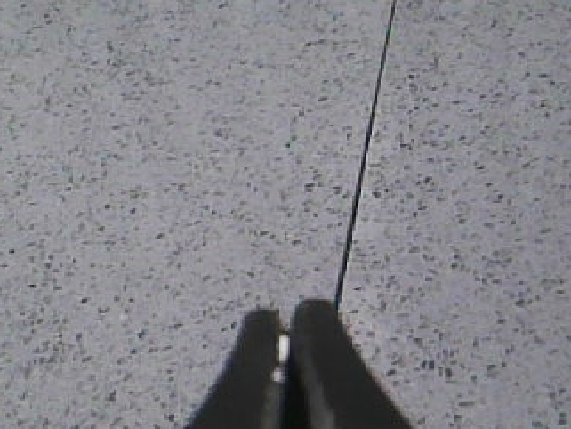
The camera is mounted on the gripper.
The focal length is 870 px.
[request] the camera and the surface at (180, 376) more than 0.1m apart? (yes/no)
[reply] Yes.
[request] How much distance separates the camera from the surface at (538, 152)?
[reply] 0.31m or so.
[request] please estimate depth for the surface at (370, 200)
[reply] Somewhere near 0.30m.
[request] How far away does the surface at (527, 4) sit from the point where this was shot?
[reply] 0.36m.
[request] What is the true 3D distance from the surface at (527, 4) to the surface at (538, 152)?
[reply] It comes to 0.08m.
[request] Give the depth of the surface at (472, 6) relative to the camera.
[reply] Approximately 0.36m.
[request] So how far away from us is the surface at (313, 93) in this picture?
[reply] About 0.34m.
